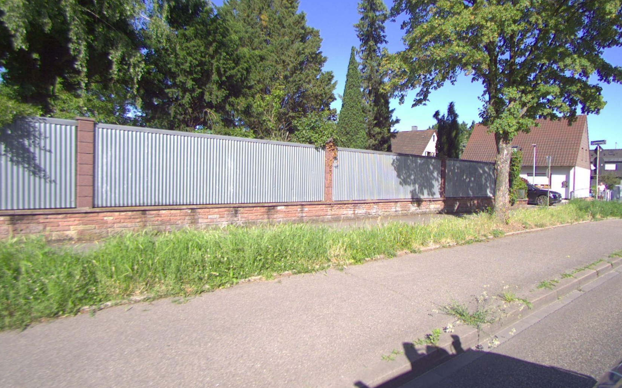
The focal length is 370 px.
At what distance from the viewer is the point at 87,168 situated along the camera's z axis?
7.19m

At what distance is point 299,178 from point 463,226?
4431 mm

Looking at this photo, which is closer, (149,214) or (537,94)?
(149,214)

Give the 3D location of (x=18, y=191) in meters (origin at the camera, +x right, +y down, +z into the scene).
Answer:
(-5.01, -0.05, 6.54)

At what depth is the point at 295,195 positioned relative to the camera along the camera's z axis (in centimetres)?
1023

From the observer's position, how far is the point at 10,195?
6.54 metres

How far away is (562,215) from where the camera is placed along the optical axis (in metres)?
13.5

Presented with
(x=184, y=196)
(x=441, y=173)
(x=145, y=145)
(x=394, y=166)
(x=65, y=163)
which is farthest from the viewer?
(x=441, y=173)

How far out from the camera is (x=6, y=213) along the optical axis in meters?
6.44

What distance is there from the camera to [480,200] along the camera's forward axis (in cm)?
1668

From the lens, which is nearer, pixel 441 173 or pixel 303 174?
pixel 303 174

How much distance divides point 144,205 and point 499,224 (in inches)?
353

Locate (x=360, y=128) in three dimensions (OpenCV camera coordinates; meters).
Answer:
(1.68, -2.12, 12.46)

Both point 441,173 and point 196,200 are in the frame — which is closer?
point 196,200

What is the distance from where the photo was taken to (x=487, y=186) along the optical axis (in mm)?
17080

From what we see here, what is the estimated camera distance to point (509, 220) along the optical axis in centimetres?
1040

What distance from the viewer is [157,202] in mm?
8075

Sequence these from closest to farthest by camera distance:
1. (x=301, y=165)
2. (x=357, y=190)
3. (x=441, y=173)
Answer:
1. (x=301, y=165)
2. (x=357, y=190)
3. (x=441, y=173)

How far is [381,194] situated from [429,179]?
9.50 ft

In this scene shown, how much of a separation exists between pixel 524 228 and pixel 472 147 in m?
31.1

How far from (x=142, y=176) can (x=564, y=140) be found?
123 ft

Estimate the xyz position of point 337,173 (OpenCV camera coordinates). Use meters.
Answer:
(0.81, -0.58, 11.05)

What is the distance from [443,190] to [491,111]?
4.54m
